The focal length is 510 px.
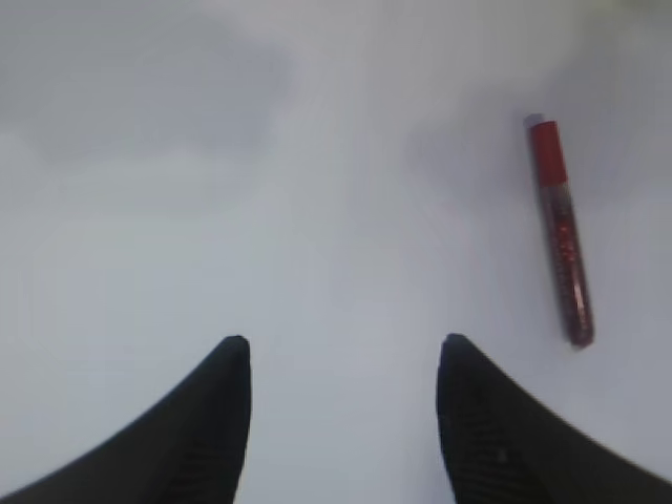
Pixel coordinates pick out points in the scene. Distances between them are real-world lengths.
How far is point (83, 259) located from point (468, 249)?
0.199 metres

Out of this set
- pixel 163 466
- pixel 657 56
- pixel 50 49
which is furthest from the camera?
pixel 657 56

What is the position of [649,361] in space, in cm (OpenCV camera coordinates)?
(18.6, 7.6, 31.0)

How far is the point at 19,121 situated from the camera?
24.4 cm

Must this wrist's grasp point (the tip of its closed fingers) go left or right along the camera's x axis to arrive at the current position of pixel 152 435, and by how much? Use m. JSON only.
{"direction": "left", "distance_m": 0.030}

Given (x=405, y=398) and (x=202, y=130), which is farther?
(x=405, y=398)

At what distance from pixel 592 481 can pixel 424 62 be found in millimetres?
234

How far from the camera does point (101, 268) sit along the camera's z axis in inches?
10.13

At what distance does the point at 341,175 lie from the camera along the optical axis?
268 millimetres

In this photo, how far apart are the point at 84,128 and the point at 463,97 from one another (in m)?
0.189

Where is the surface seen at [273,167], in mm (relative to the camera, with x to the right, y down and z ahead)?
(-32, -34, 263)

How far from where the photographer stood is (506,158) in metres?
0.280

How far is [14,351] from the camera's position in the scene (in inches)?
10.09

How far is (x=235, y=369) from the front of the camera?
10.2 cm

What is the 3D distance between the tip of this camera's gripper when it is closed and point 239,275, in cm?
15.6

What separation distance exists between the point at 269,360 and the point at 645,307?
0.717 ft

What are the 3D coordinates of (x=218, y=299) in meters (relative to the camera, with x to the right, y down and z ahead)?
(-0.061, 0.034, 0.268)

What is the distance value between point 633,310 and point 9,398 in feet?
1.114

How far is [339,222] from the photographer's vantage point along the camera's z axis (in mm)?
271

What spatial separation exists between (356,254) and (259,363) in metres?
0.077

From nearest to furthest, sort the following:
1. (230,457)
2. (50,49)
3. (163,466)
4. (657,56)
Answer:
(163,466) → (230,457) → (50,49) → (657,56)

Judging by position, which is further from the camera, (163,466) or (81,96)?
(81,96)

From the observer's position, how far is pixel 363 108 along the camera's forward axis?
0.265 m

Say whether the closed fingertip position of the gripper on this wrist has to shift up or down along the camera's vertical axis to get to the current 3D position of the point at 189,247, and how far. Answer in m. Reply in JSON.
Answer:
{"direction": "up", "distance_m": 0.025}

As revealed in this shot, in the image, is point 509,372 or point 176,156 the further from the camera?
point 509,372

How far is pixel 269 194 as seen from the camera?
0.264 meters

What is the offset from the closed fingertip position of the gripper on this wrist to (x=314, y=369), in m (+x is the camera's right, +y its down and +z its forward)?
(-0.014, 0.041, 0.159)
